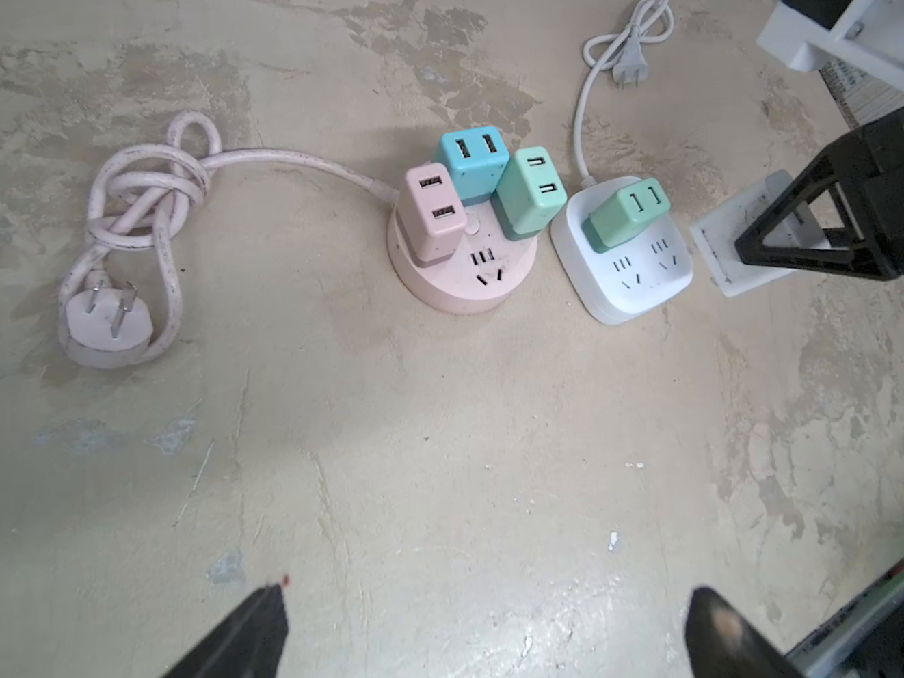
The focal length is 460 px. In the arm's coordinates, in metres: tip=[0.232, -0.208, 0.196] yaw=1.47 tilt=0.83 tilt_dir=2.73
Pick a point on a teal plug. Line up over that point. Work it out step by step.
Teal plug: at (528, 197)
Going straight down, the gripper lands at: (376, 496)
Error right in the picture ≈ 0.073 m
Error up in the picture ≈ 0.160 m
Picture right, in the arm's axes = (cos(yaw), sin(yaw)) = (cos(1.47), sin(1.47)) = (0.101, 0.995)
Picture up, in the arm's axes = (-sin(yaw), cos(yaw)) = (-0.995, 0.101)
Move = error right × picture right + error up × picture up = 0.073 × (0.101, 0.995) + 0.160 × (-0.995, 0.101) = (-0.152, 0.089) m
Target = tip + move = (0.232, -0.208) + (-0.152, 0.089) = (0.080, -0.119) m
Length of the move = √((-0.152)² + 0.089²) = 0.176 m
Lined up to begin with (within 0.02 m)? 0.176 ≥ 0.02, so no
